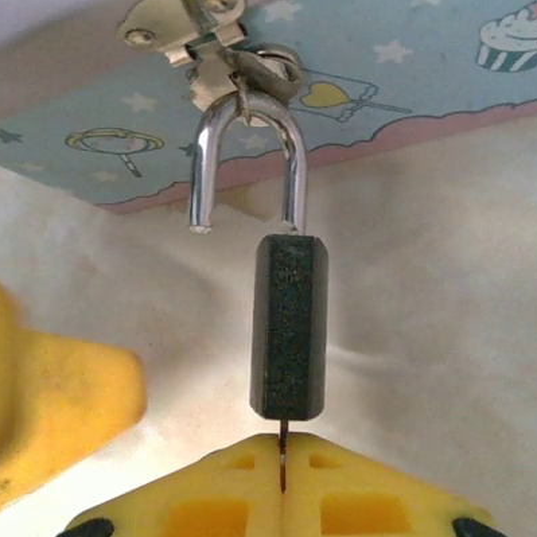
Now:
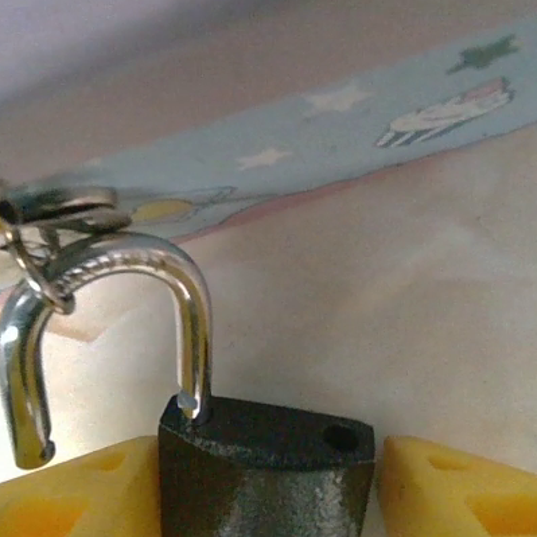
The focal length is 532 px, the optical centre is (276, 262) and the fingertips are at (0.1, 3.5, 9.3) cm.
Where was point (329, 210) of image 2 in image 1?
[460, 145]
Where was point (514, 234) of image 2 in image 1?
out of view
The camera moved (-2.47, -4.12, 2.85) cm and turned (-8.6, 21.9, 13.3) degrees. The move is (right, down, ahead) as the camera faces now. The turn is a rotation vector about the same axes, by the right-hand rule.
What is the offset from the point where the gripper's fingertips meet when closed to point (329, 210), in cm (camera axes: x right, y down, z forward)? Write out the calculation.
In image 1: (460, 145)
Lens distortion: small
Without the rotation = (460, 145) rotated by (8.6, -21.9, -13.3) degrees = (214, 49)
Disparity in y = 49 - 210 = -161 px
Pixels from centre = 49 - 262 = -213 px
Depth = (focal length * move down - pixels from centre * move ahead) / disparity = (532 * (-4.12) - (-213) * 2.85) / (-161) = (-2191.84 - (-607.05)) / (-161) = -1584.79 / (-161) = 9.8 cm
Right of the camera = (x - centre x) * depth / focal length = (329 - 276) * 9.8 / 532 = 1.0 cm
Down from the camera = (y - centre y) * depth / focal length = (210 - 262) * 9.8 / 532 = -1.0 cm
Offset = (right, down, depth) - fingertips = (1.0, -1.0, 9.8) - (0.1, 3.5, 9.3) = (0.9, -4.5, 0.5) cm
Would the fingertips close on that exact spot? no
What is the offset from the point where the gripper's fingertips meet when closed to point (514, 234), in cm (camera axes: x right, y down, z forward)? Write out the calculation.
In image 1: out of view, so can't triangulate
Depth: about 9.1 cm
Right of the camera = (x - centre x) * depth / focal length = (514 - 276) * 9.1 / 532 = 4.1 cm
Down from the camera = (y - centre y) * depth / focal length = (234 - 262) * 9.1 / 532 = -0.5 cm
Offset = (right, down, depth) - fingertips = (4.1, -0.5, 9.1) - (0.1, 3.5, 9.3) = (4.0, -4.0, -0.2) cm
Would the fingertips close on that exact spot? no
